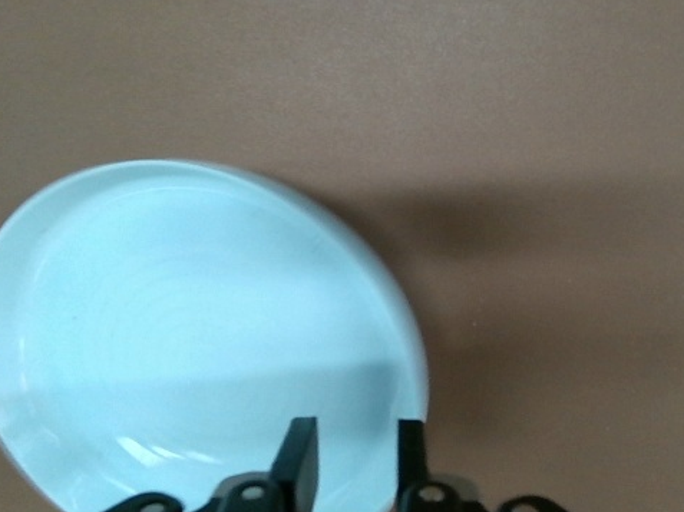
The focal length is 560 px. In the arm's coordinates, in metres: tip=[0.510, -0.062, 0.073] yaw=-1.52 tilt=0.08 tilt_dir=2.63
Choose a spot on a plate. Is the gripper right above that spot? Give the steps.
Plate: at (168, 309)
Spot straight below the gripper: (372, 386)
Offset right in the image ≈ -0.080 m
Offset up in the image ≈ 0.029 m
Image right, in the arm's axes = (cos(yaw), sin(yaw)) = (cos(-1.52), sin(-1.52)) = (0.051, -0.999)
Image up, in the arm's axes = (-sin(yaw), cos(yaw)) = (0.999, 0.051)
Move = offset right · image right + offset up · image up = -0.080 · (0.051, -0.999) + 0.029 · (0.999, 0.051) = (0.025, 0.081) m
Goal = tip + move = (0.510, -0.062) + (0.025, 0.081) = (0.535, 0.019) m
Distance to move = √(0.025² + 0.081²) = 0.085 m
Lined up (within 0.02 m)? 0.085 ≥ 0.02, so no
